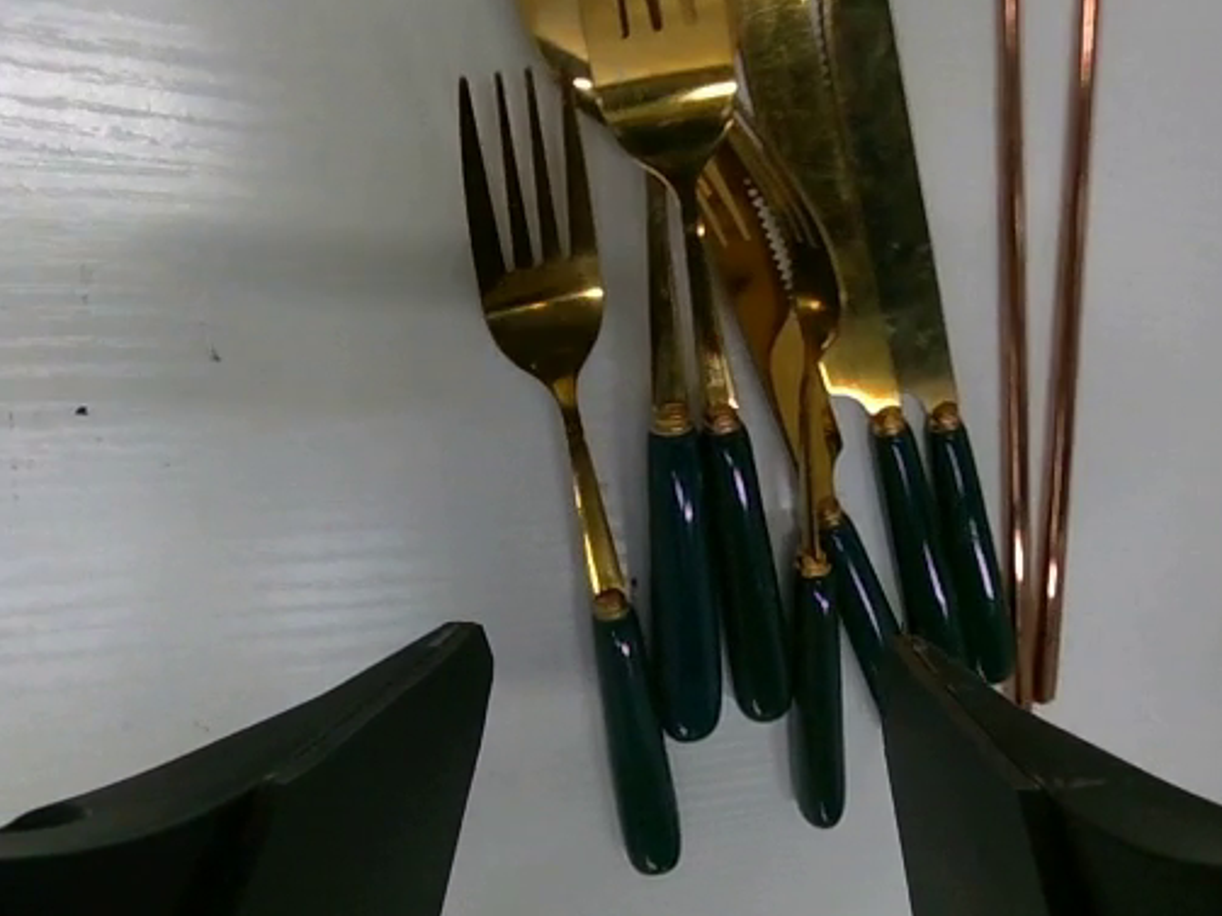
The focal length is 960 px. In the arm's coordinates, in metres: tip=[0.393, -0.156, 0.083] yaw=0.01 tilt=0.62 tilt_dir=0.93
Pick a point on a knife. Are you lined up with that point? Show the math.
Knife: at (856, 6)
Going straight down, the gripper lands at: (569, 514)
Offset right in the picture: about 0.061 m
Offset up in the picture: about 0.097 m
Picture right, in the arm's axes = (cos(yaw), sin(yaw)) = (cos(0.01), sin(0.01)) = (1.000, 0.010)
Picture up, in the arm's axes = (-sin(yaw), cos(yaw)) = (-0.010, 1.000)
Move = offset right * picture right + offset up * picture up = 0.061 * (1.000, 0.010) + 0.097 * (-0.010, 1.000) = (0.060, 0.098) m
Goal = tip + move = (0.393, -0.156) + (0.060, 0.098) = (0.453, -0.058) m
Distance to move = sqrt(0.060^2 + 0.098^2) = 0.115 m
Lined up (within 0.02 m)? 0.115 >= 0.02, so no
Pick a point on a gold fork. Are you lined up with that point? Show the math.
Gold fork: at (545, 302)
Going straight down, the gripper lands at: (569, 514)
Offset right in the picture: about -0.003 m
Offset up in the picture: about 0.045 m
Picture right, in the arm's axes = (cos(yaw), sin(yaw)) = (cos(0.01), sin(0.01)) = (1.000, 0.010)
Picture up, in the arm's axes = (-sin(yaw), cos(yaw)) = (-0.010, 1.000)
Move = offset right * picture right + offset up * picture up = -0.003 * (1.000, 0.010) + 0.045 * (-0.010, 1.000) = (-0.003, 0.045) m
Goal = tip + move = (0.393, -0.156) + (-0.003, 0.045) = (0.390, -0.111) m
Distance to move = sqrt((-0.003)^2 + 0.045^2) = 0.045 m
Lined up (within 0.02 m)? 0.045 >= 0.02, so no
